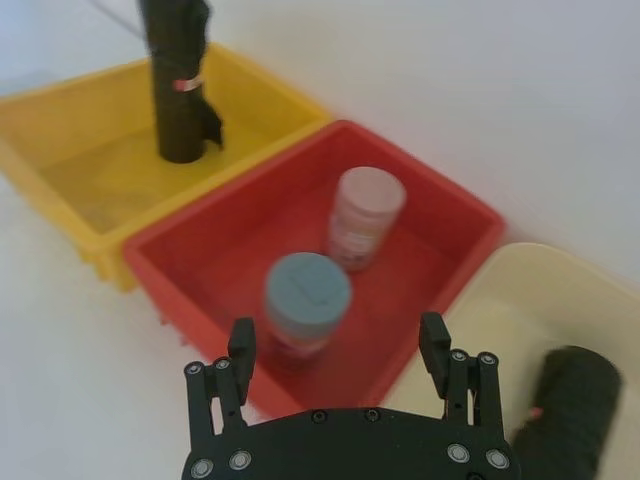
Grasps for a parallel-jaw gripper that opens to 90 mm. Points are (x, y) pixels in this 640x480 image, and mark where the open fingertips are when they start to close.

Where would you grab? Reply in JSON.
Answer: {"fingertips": [[247, 295], [355, 325]]}

